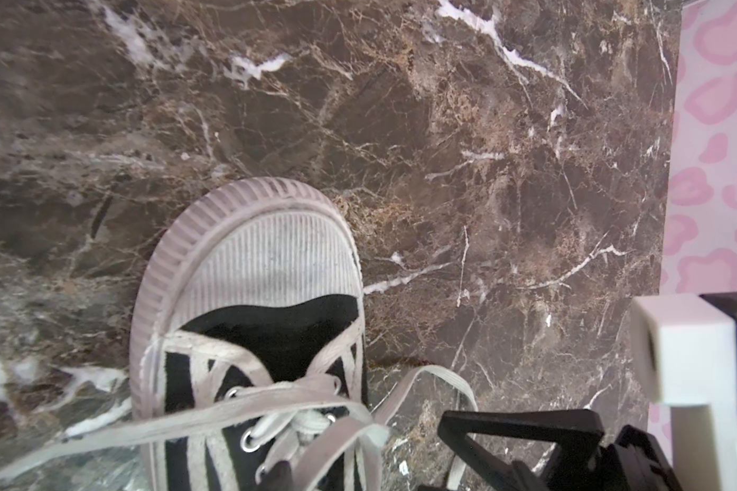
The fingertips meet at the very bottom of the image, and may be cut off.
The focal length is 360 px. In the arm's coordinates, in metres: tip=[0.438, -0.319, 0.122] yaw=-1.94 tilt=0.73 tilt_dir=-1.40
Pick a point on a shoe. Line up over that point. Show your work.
Shoe: pixel (246, 341)
Going straight down, the gripper lands at: (331, 429)
Error right in the image ≈ -0.015 m
Error up in the image ≈ 0.023 m
Image right, in the arm's axes = (cos(yaw), sin(yaw)) = (cos(-1.94), sin(-1.94)) = (-0.361, -0.933)
Image up, in the arm's axes = (-sin(yaw), cos(yaw)) = (0.933, -0.361)
Move = error right * image right + error up * image up = -0.015 * (-0.361, -0.933) + 0.023 * (0.933, -0.361) = (0.027, 0.006) m
New position = tip + move = (0.438, -0.319) + (0.027, 0.006) = (0.465, -0.313) m
Distance to move = sqrt(0.027^2 + 0.006^2) = 0.028 m
Already lined up (within 0.02 m)? 0.028 >= 0.02, so no
